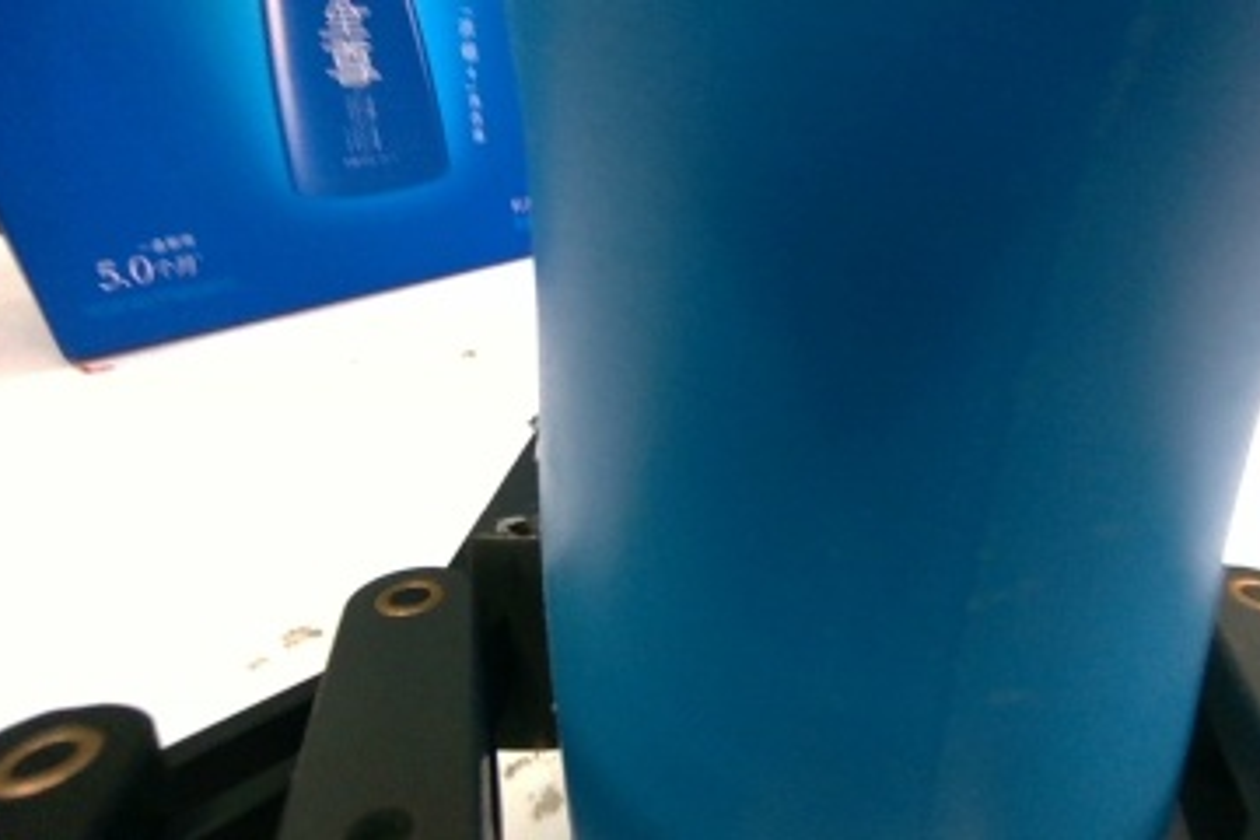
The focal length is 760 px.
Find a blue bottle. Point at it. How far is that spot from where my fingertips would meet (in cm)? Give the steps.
Where the fingertips would meet: pixel (776, 463), depth ≈ 11.2 cm
Blue bottle: pixel (355, 85), depth ≈ 30.7 cm
Ahead = object depth − fingertip depth = 30.7 − 11.2 = 19.5 cm
Right of the fingertips ≈ -15.5 cm
Down from the fingertips ≈ -14.2 cm
Total distance = √(ahead² + right² + down²) = √(19.5² + (-15.5)² + (-14.2)²) = 28.7 cm
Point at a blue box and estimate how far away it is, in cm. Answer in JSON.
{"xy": [250, 166], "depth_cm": 29.5}
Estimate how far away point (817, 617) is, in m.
0.050
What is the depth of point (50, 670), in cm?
16.3
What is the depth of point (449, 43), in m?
0.324
